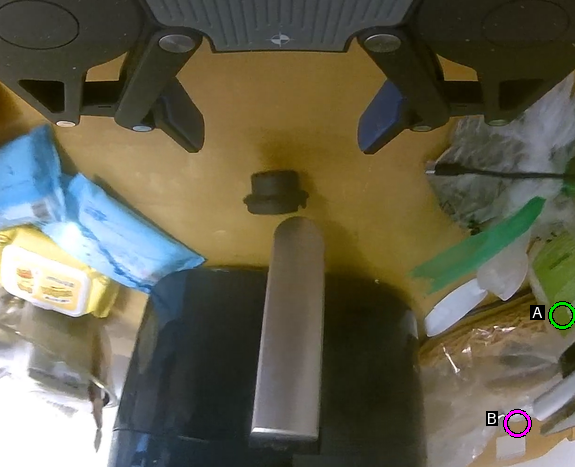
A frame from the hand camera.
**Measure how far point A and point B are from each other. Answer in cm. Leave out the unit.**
45.7

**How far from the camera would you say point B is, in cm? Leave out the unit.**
47.7

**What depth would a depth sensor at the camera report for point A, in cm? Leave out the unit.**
20.3

